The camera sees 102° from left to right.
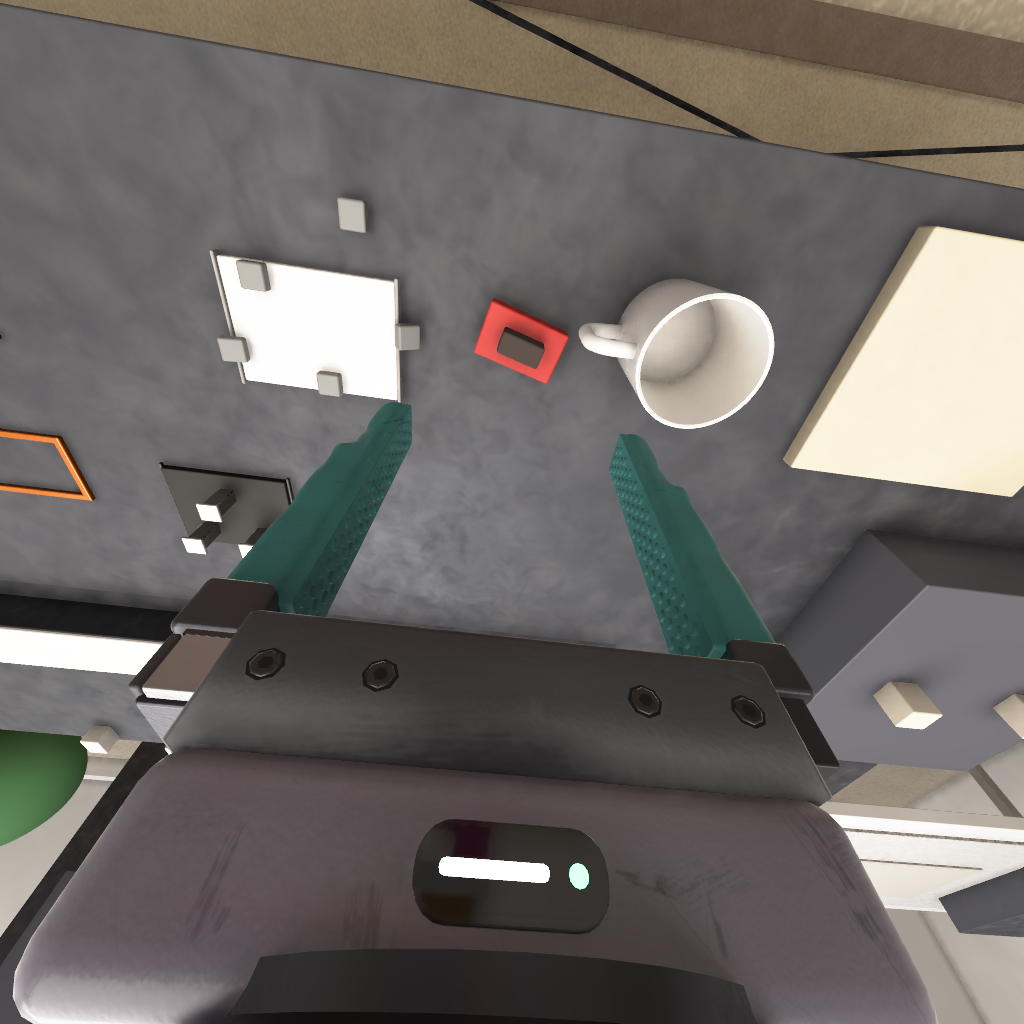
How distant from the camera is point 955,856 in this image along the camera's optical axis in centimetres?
112.6

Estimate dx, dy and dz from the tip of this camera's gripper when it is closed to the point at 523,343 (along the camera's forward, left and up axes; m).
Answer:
(0.164, -0.008, 0.105)

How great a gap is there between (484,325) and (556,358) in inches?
2.61

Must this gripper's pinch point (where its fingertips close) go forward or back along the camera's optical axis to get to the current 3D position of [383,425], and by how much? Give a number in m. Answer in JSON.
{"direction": "back", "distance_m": 0.026}

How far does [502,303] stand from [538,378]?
0.219 ft

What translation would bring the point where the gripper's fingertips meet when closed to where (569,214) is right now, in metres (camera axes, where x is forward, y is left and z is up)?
(0.146, -0.042, 0.194)

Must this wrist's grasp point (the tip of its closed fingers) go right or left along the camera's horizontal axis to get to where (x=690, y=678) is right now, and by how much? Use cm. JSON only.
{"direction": "right", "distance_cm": 2.6}

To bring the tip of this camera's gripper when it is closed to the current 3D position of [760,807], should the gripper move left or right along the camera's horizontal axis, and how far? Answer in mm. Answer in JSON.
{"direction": "right", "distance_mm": 28}

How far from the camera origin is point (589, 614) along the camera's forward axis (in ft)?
1.88

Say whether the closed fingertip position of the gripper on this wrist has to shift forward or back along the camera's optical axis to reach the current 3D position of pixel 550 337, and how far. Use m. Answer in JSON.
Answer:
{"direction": "forward", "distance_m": 0.180}

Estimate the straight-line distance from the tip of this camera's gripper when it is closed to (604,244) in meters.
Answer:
0.25

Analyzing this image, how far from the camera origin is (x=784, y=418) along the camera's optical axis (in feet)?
1.31

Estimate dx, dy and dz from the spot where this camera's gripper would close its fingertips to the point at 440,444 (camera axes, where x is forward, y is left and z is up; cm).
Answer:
(26.0, 7.4, 4.0)

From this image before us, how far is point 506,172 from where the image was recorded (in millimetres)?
298

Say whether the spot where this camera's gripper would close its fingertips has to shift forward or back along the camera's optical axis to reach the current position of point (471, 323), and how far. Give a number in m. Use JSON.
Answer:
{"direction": "forward", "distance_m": 0.192}

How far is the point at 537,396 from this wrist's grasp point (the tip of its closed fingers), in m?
0.24

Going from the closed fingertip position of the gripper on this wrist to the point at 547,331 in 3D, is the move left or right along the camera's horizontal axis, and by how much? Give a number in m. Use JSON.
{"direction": "right", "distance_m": 0.029}

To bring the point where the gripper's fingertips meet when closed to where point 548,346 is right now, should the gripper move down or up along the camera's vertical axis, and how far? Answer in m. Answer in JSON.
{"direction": "up", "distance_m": 0.110}

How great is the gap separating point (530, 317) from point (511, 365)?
0.135ft

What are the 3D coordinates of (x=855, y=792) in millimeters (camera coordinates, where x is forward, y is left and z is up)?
(2576, -2138, -1746)
